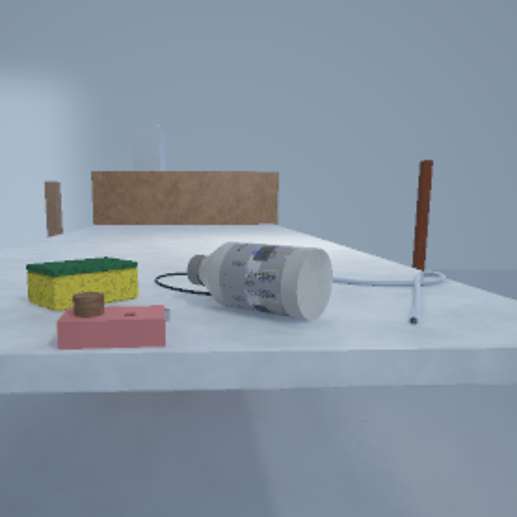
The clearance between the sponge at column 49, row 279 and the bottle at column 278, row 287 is 5.2cm.
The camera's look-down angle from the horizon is 7°.
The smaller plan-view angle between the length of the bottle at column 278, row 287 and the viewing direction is 55°.
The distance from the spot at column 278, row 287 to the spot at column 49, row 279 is 20.2cm.
